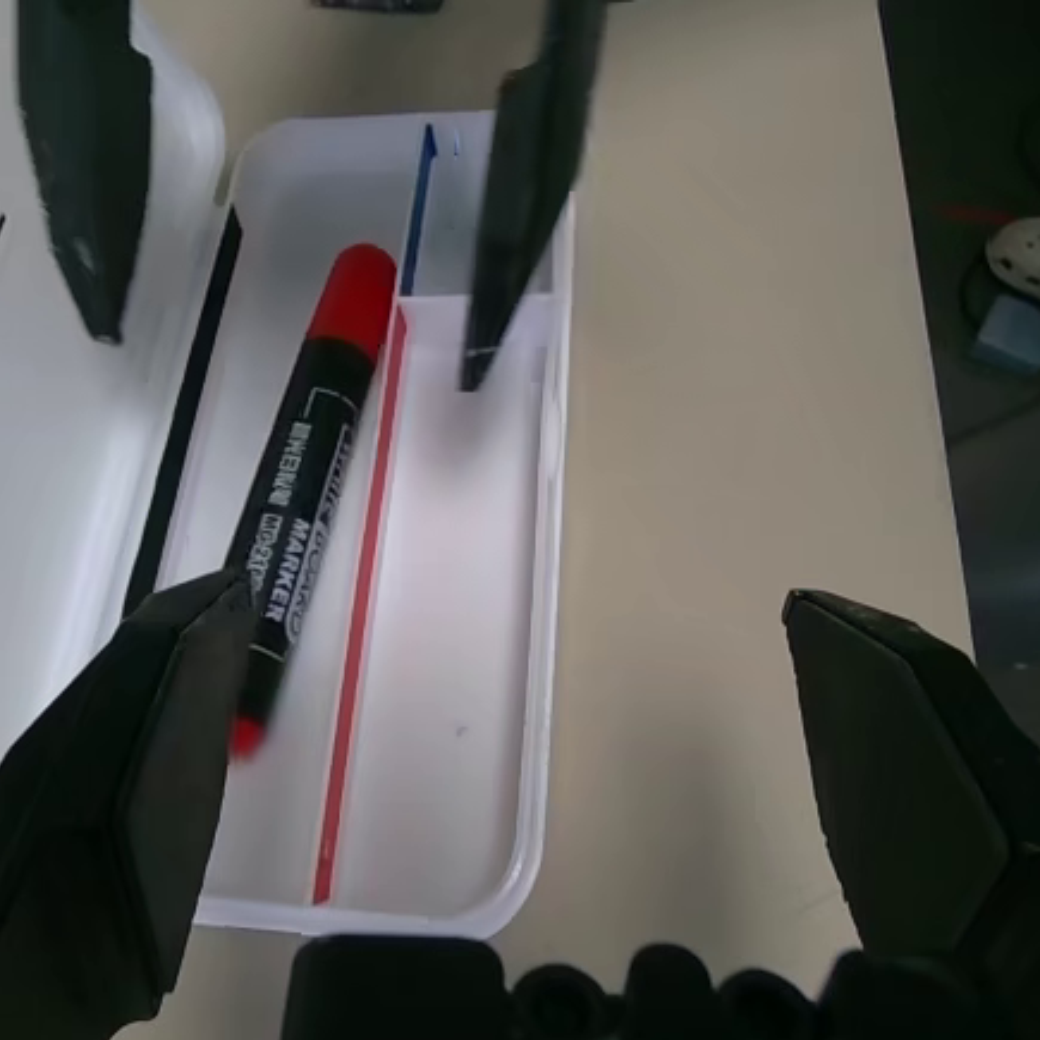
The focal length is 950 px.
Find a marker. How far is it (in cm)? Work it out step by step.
Location: (297, 488)
Edge pixels: (251, 487), (336, 513)
Size in the image = √((336 − 251)² + (513 − 487)²) = 89 px
Actual size ≈ 1.9 cm
Distance from the camera = focal length × actual size / size in the image = 950 × 1.9 / 89 = 20.3 cm
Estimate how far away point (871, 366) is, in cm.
21.5
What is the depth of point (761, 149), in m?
0.25
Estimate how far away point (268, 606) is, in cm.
19.0
